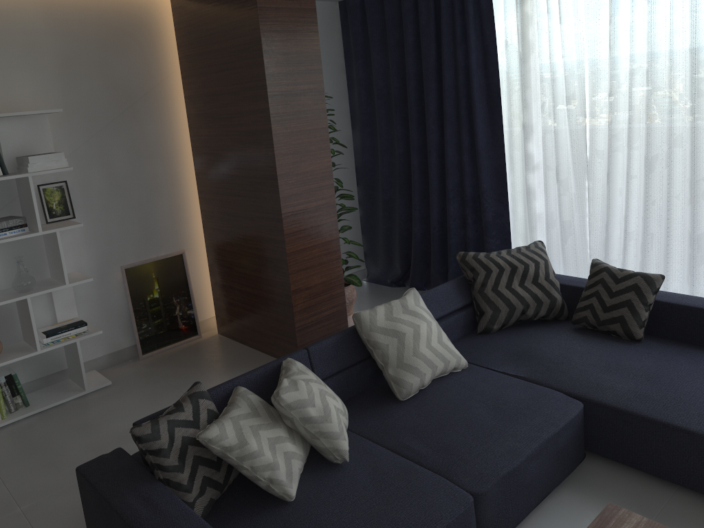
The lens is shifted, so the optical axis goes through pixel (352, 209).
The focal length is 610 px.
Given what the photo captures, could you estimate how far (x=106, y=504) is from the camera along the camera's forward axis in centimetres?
201

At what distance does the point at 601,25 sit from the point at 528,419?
2.54 meters

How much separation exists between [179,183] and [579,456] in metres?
3.26

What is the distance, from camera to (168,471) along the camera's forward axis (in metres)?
2.08

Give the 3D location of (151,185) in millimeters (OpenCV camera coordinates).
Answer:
(-1464, -179, 4437)

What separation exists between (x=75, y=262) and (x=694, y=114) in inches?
157

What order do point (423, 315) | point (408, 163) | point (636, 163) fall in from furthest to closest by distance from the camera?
point (408, 163) → point (636, 163) → point (423, 315)

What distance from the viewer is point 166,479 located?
208 centimetres

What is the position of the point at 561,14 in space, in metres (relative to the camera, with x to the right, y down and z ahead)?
(1.37, -1.28, 3.97)

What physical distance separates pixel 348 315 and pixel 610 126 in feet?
7.85

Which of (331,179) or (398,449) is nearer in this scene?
(398,449)

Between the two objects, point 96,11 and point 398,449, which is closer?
point 398,449

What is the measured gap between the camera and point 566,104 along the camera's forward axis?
4091 millimetres

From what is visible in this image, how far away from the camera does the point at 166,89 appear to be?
4.46 m

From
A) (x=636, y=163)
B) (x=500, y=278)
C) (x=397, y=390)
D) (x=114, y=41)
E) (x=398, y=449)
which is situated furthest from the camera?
(x=114, y=41)

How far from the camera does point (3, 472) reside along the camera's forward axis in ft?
10.3

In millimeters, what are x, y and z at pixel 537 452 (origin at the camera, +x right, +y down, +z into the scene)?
(742, 967, 2424)

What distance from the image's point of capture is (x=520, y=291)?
350cm

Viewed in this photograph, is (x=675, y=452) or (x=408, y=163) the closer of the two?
(x=675, y=452)

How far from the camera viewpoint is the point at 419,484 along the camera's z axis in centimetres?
224

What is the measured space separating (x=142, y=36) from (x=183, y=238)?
1501 mm

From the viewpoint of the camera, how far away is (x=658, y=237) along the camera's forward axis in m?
3.85

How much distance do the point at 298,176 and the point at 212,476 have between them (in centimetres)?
207
